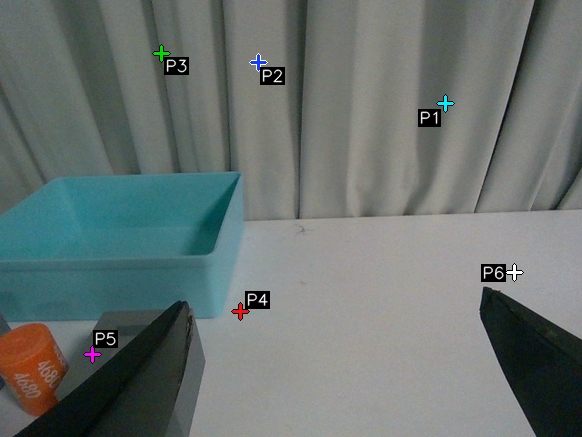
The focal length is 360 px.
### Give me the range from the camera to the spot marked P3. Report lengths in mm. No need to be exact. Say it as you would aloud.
Four hundred ninety-seven millimetres.

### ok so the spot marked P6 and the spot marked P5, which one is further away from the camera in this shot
The spot marked P6.

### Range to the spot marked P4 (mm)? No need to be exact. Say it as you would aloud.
Four hundred sixty-nine millimetres.

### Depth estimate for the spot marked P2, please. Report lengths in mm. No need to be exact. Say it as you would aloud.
Five hundred five millimetres.

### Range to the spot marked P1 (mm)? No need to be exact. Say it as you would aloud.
Five hundred forty-eight millimetres.

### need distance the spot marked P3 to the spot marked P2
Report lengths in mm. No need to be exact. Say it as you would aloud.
One hundred thirty-three millimetres.

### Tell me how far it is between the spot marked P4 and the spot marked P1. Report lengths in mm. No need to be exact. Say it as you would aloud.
Four hundred twenty-eight millimetres.

